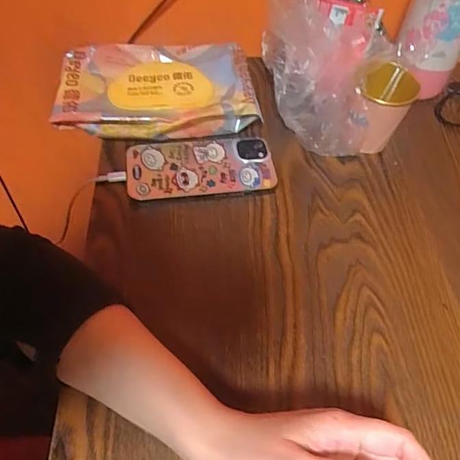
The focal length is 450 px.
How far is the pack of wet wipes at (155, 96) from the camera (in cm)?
51.2
